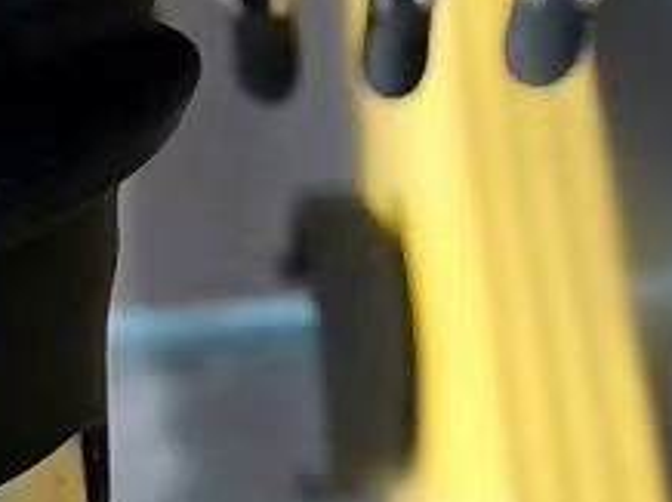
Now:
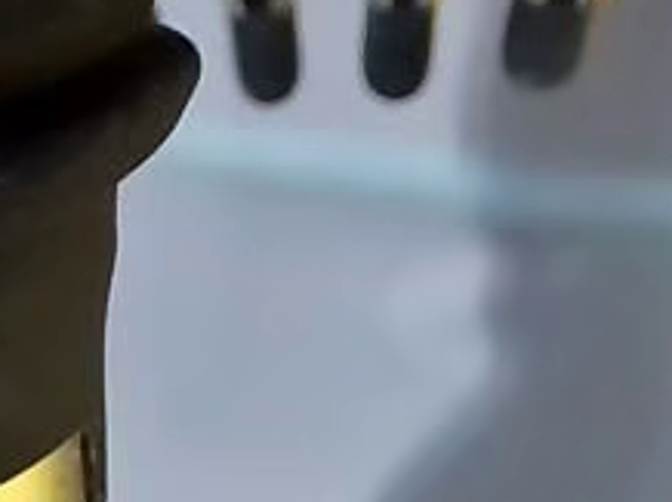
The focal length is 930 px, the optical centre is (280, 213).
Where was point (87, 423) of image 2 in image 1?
on the gripper
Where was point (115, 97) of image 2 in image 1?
on the gripper
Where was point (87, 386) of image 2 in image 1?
on the gripper
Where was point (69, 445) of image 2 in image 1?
on the gripper
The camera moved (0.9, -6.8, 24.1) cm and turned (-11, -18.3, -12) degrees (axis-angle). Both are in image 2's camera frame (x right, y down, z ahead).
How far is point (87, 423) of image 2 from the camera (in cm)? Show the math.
Match in image 1: it moves with the camera, so can't triangulate
Depth by eye ≈ 8.1 cm
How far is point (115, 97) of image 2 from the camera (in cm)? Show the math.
Match in image 1: it moves with the camera, so can't triangulate
Depth by eye ≈ 6.7 cm
